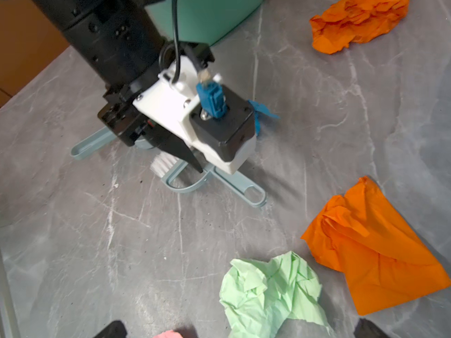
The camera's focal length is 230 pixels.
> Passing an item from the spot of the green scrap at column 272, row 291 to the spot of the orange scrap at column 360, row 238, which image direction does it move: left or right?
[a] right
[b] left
a
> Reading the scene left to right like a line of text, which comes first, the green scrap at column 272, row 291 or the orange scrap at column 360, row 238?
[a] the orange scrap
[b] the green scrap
b
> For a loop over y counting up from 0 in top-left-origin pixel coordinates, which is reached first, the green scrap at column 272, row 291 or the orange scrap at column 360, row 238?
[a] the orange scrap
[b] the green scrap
a
